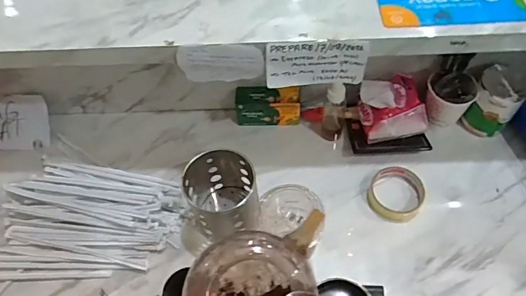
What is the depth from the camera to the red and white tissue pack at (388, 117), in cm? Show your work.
Opposite edges: (359, 118), (425, 105)
True span across the view ≈ 11.2 cm
Apparent span = √((425 - 359)² + (118 - 105)²) = 67 px
Focal length ≈ 400 px
Depth = focal length · true span / apparent span = 400 · 11.2 / 67 = 66.9 cm
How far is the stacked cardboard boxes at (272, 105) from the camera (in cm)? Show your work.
Opposite edges: (235, 106), (301, 106)
True span across the view ≈ 11.8 cm
Apparent span = 301 - 235 = 66 px
Depth = focal length · true span / apparent span = 400 · 11.8 / 66 = 71.5 cm
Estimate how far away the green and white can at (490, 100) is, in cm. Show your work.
Opposite edges: (512, 68), (480, 136)
True span across the view ≈ 12.5 cm
Apparent span = √((512 - 480)² + (136 - 68)²) = 75 px
Depth = focal length · true span / apparent span = 400 · 12.5 / 75 = 66.7 cm
